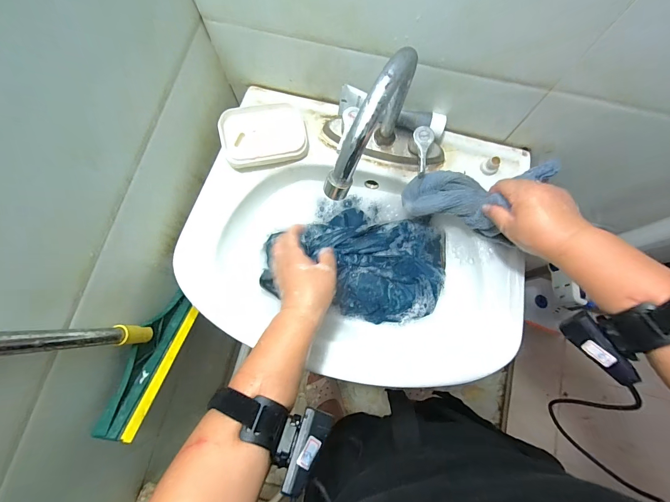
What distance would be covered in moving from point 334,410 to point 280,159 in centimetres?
89.3

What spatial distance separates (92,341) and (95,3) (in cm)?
31.1

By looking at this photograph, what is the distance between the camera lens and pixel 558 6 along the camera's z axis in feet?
0.997

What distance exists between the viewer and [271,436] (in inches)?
10.60

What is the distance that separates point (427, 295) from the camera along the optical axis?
0.477 metres

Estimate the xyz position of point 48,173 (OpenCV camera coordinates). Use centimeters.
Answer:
(-24.0, -6.5, 27.0)

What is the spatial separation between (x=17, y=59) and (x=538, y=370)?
1389mm

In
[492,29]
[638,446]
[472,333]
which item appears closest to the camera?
[492,29]

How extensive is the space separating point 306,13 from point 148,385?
485 millimetres

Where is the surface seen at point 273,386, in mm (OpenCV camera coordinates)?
(-55, 120, 286)

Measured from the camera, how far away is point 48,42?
0.255m

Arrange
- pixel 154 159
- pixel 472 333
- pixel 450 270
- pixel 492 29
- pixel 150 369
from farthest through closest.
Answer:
pixel 450 270 > pixel 472 333 > pixel 150 369 > pixel 154 159 > pixel 492 29

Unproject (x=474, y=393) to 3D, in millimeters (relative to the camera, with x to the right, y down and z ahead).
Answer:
(490, 501, 1128)

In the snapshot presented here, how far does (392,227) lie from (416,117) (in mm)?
159

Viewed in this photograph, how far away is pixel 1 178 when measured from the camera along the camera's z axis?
23.6 cm

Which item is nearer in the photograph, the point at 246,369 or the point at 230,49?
the point at 246,369

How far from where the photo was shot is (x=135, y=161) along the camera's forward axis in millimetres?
350

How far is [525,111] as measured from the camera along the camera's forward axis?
1.383 feet

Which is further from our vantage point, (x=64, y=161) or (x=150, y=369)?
(x=150, y=369)

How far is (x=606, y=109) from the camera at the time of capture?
1.320ft

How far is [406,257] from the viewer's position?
48.7cm
